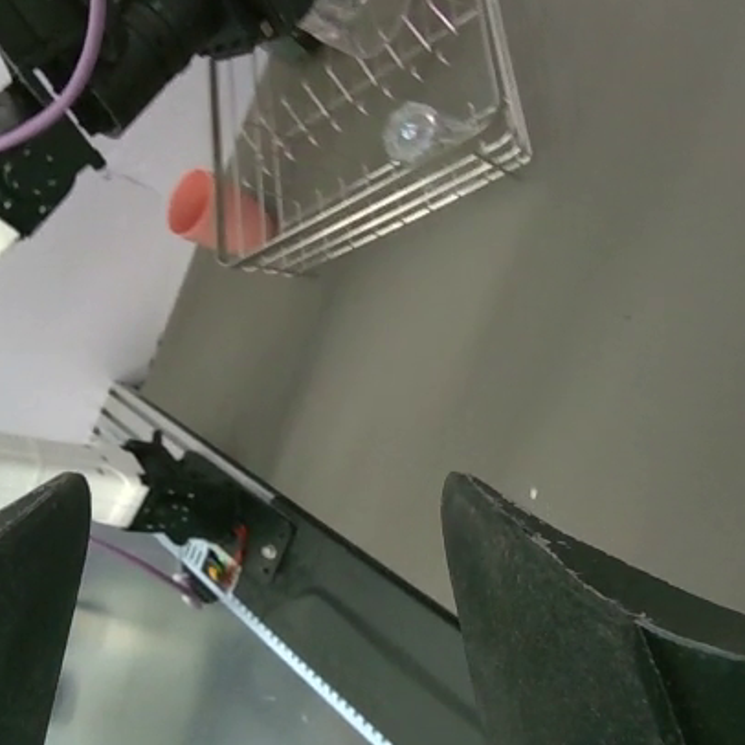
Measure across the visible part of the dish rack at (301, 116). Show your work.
Physical size ≈ 30.7 cm
Opposite edges: (219, 188), (504, 45)
Apparent size = √((504 - 219)² + (188 - 45)²) = 319 px
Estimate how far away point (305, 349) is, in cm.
75.7
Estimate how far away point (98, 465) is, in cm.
64.6
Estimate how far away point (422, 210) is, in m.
0.675
